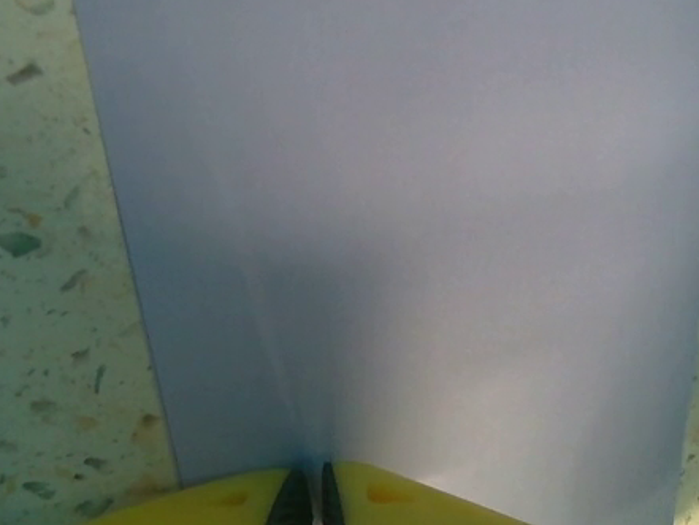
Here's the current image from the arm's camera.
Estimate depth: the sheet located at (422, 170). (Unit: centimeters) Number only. 8.6
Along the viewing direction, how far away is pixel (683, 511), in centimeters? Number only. 14.5
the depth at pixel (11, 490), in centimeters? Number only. 7.0
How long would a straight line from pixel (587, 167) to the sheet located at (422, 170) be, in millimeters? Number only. 31
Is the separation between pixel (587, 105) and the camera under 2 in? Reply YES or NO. NO.
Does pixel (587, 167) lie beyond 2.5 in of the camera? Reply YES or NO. YES.
